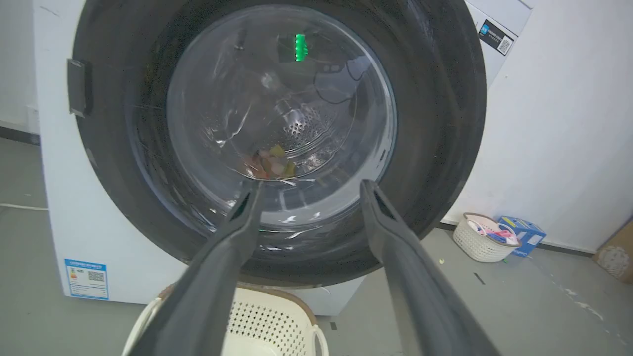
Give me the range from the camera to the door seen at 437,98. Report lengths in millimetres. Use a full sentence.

From the lens, the door seen at 437,98 is about 313 millimetres away.

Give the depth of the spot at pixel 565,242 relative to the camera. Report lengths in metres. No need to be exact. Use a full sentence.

Relative to the camera, the spot at pixel 565,242 sits at a depth of 1.66 metres.

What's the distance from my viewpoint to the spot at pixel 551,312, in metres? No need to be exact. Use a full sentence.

The spot at pixel 551,312 appears at a camera distance of 1.03 metres.

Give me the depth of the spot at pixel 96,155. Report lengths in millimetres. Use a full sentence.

The camera is separated from the spot at pixel 96,155 by 298 millimetres.

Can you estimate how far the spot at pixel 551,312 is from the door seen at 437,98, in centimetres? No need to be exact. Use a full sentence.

The direct distance between the door seen at 437,98 and the spot at pixel 551,312 works out to 138 centimetres.

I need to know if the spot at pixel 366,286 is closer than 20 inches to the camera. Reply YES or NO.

NO

